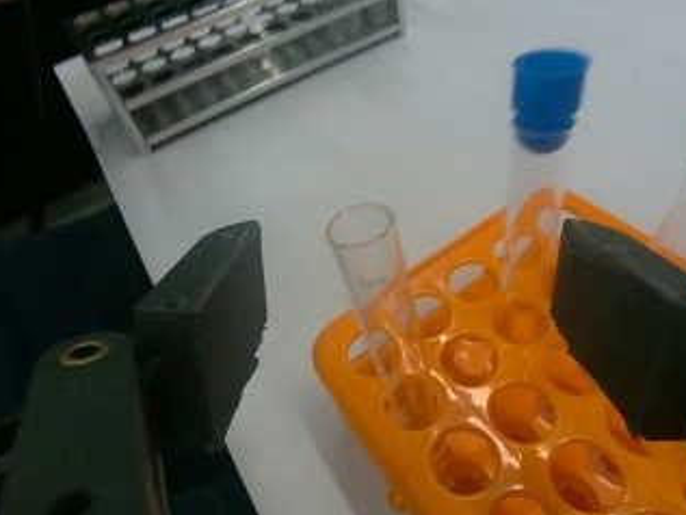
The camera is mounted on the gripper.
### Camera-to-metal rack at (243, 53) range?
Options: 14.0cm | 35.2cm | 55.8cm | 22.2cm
35.2cm

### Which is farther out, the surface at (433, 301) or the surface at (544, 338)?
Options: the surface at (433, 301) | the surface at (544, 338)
the surface at (433, 301)

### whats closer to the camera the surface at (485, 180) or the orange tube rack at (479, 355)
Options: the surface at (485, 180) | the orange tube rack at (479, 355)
the orange tube rack at (479, 355)

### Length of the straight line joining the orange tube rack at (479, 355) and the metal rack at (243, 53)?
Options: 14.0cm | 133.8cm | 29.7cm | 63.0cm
29.7cm

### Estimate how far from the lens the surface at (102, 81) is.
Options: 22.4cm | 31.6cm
31.6cm

